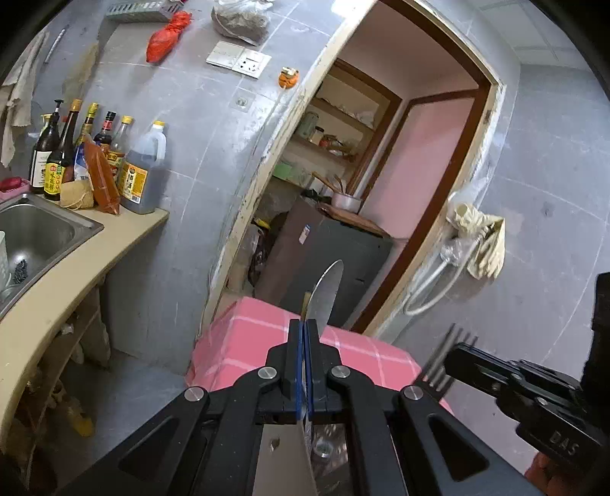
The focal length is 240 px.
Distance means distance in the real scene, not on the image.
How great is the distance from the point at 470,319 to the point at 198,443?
949mm

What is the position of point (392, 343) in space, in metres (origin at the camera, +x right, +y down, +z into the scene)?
(0.443, 0.378, 1.039)

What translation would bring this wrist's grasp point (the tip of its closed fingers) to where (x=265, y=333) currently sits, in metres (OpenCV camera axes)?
(-0.062, 0.081, 0.259)

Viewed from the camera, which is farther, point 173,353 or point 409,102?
point 409,102

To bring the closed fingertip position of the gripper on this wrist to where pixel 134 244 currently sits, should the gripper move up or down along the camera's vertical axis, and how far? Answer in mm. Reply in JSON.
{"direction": "up", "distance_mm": 82}

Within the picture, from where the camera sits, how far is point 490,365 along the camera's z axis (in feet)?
0.30

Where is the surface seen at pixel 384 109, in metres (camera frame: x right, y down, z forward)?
(0.752, -1.407, 1.678)

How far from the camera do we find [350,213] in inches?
54.40

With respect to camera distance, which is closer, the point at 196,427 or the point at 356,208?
the point at 196,427

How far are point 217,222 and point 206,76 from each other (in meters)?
0.46

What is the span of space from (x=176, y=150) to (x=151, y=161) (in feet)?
0.33

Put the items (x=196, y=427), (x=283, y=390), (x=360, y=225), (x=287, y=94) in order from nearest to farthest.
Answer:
(x=196, y=427) < (x=283, y=390) < (x=287, y=94) < (x=360, y=225)

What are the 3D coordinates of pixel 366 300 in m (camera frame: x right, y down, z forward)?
(0.389, 0.206, 1.365)

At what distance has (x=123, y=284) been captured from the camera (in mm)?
681

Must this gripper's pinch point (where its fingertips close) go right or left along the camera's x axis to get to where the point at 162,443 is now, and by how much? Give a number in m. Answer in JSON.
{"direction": "left", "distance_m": 0.040}

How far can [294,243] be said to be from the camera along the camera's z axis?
134.0cm

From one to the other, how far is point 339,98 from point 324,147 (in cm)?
50.6

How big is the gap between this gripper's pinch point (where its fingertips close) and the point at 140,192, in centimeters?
59.4

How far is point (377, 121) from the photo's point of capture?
5.677 ft

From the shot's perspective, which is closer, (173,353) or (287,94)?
(287,94)

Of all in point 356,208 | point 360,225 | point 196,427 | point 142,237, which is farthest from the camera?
point 356,208

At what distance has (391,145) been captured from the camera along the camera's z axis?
65.00 inches

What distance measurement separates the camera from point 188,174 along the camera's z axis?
586 mm

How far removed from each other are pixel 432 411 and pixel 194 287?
80.7 centimetres

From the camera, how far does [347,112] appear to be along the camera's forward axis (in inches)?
65.39

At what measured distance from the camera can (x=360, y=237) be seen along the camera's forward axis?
47.62 inches

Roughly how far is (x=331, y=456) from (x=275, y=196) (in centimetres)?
191.9
